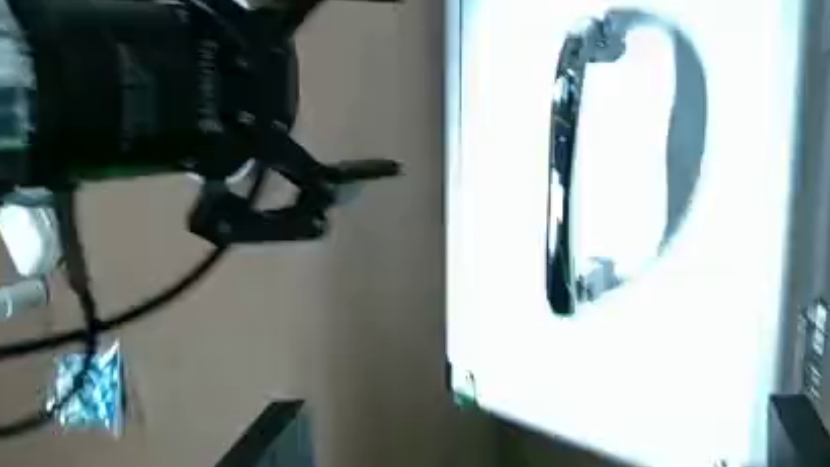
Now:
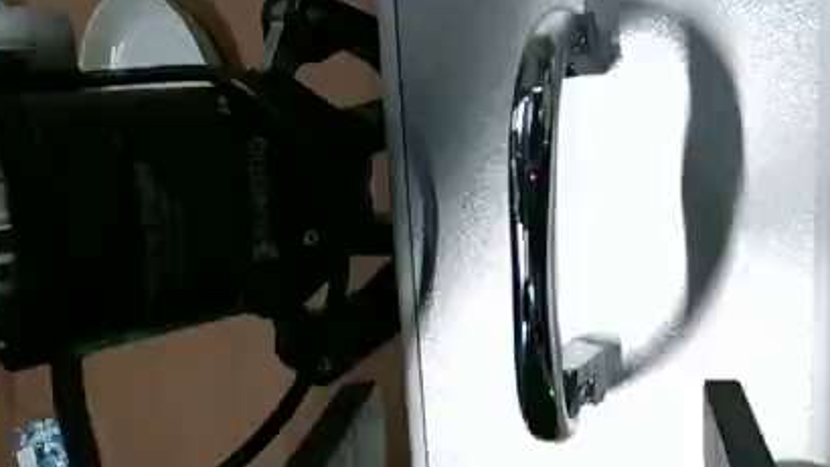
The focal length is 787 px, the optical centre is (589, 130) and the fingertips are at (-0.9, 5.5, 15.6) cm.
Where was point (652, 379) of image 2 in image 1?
[637, 287]
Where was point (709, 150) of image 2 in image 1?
[686, 124]
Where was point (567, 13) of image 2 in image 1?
[593, 20]
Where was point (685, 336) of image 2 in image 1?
[662, 259]
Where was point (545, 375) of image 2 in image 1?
[564, 272]
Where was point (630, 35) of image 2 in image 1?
[635, 37]
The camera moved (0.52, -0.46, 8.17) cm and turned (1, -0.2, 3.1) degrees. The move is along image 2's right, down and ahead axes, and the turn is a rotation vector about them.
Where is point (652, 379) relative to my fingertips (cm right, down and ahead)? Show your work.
Match in image 1: (637, 287)
Lens distortion: small
Corrected for the turn = (637, 287) rotated by (-1, 0.2, -3.1) degrees = (649, 298)
Parallax in y = 298 - 379 = -81 px
Pixels from centre = 298 - 130 = 168 px
Depth = (focal length * move down - pixels from centre * move ahead) / parallax = (787 * (-0.46) - 168 * 8.17) / (-81) = (-362.02 - 1372.56) / (-81) = -1734.58 / (-81) = 21.4 cm
Right of the camera = (x - centre x) * depth / focal length = (652 - 589) * 21.4 / 787 = 1.7 cm
Down from the camera = (y - centre y) * depth / focal length = (379 - 130) * 21.4 / 787 = 6.8 cm
Offset = (right, down, depth) - fingertips = (1.7, 6.8, 21.4) - (-0.9, 5.5, 15.6) = (2.6, 1.3, 5.8) cm
Between the fingers? no
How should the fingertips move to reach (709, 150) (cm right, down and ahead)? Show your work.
Match in image 1: (686, 124)
Lens distortion: small
Corrected for the turn = (686, 124) rotated by (-1, 0.2, -3.1) degrees = (689, 132)
Parallax in x = 689 - 709 = -20 px
Pixels from centre = 689 - 589 = 100 px
Depth = (focal length * move right - pixels from centre * move ahead) / parallax = (787 * 0.52 - 100 * 8.17) / (-20) = (409.24 - 817) / (-20) = -407.76 / (-20) = 20.4 cm
Right of the camera = (x - centre x) * depth / focal length = (709 - 589) * 20.4 / 787 = 3.1 cm
Down from the camera = (y - centre y) * depth / focal length = (150 - 130) * 20.4 / 787 = 0.5 cm
Offset = (right, down, depth) - fingertips = (3.1, 0.5, 20.4) - (-0.9, 5.5, 15.6) = (4.0, -5.0, 4.8) cm
Between the fingers? no
